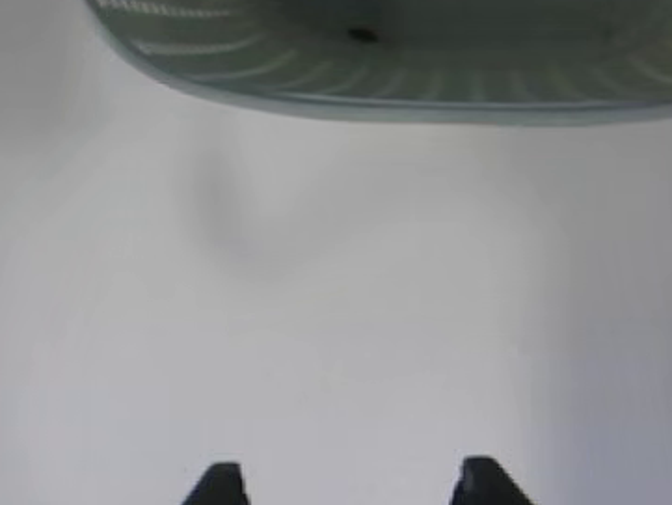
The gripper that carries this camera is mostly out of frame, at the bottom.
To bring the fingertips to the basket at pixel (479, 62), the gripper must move 39mm right, 30mm up and 143mm forward.
